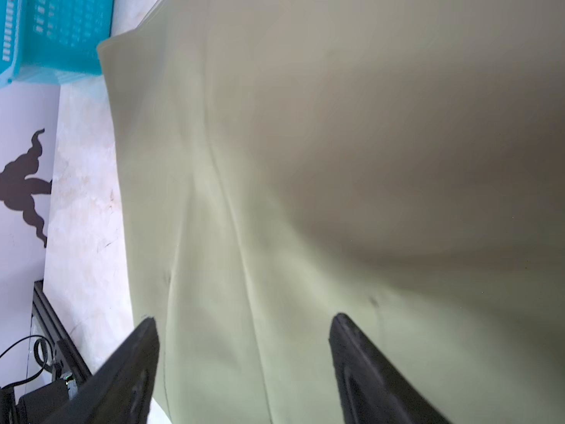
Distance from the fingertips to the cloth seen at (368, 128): 4.6 inches.
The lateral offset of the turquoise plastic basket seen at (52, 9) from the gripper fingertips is 9.3 inches to the left.
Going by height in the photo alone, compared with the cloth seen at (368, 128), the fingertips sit lower.
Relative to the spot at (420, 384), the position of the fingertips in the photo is higher.
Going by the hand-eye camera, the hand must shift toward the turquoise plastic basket up.
